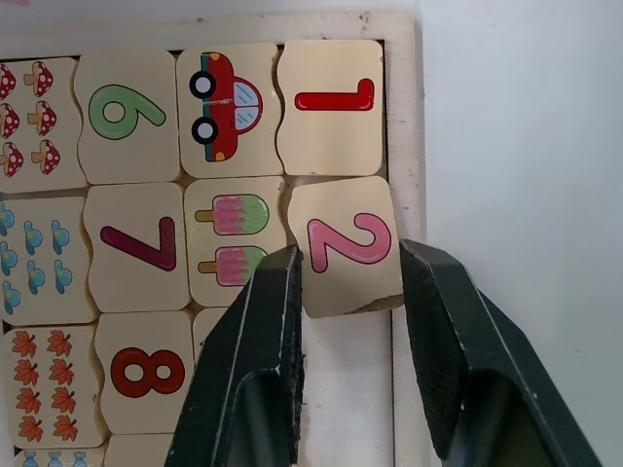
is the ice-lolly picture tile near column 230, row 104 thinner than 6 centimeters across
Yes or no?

Yes.

